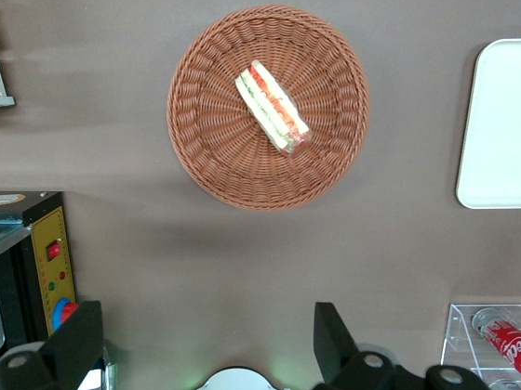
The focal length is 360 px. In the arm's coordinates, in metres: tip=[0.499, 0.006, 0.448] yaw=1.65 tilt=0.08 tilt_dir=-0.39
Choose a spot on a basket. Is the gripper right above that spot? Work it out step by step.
Basket: pixel (223, 149)
Spot straight below the gripper: (238, 160)
Offset right in the picture ≈ -0.025 m
Offset up in the picture ≈ 0.017 m
Picture right, in the arm's axes = (cos(yaw), sin(yaw)) = (cos(1.65), sin(1.65)) = (-0.079, 0.997)
Picture up, in the arm's axes = (-sin(yaw), cos(yaw)) = (-0.997, -0.079)
Move = offset right × picture right + offset up × picture up = -0.025 × (-0.079, 0.997) + 0.017 × (-0.997, -0.079) = (-0.015, -0.026) m
Target = tip + move = (0.499, 0.006) + (-0.015, -0.026) = (0.484, -0.020) m
Length of the move = √((-0.015)² + (-0.026)²) = 0.030 m
Lined up (within 0.02 m)? 0.030 ≥ 0.02, so no
